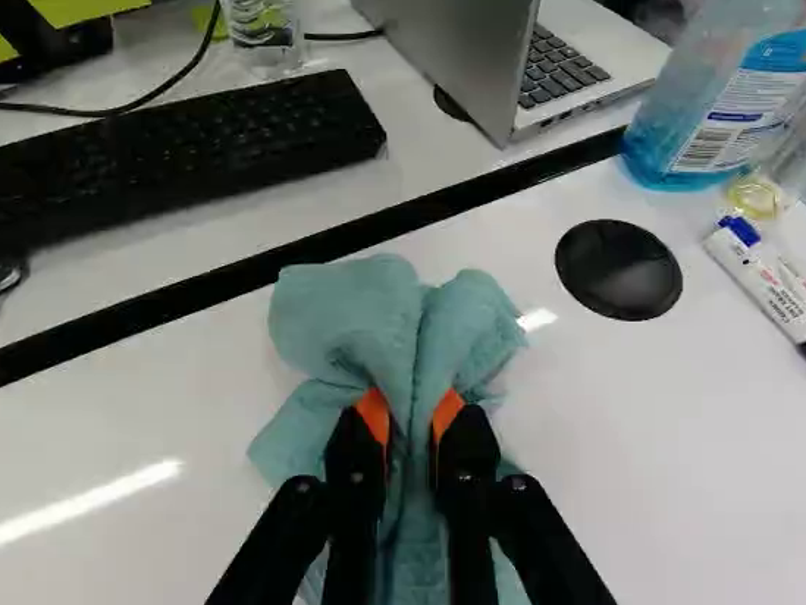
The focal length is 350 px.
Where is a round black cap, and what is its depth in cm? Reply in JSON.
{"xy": [618, 269], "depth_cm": 25.5}
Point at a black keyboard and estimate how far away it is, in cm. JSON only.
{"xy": [150, 163], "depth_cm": 26.0}
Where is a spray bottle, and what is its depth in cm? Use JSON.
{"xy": [728, 81], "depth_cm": 20.9}
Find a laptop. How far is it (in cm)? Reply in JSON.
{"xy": [464, 46], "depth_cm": 27.4}
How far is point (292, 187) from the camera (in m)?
0.289
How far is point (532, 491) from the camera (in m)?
0.120
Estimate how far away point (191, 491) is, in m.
0.197
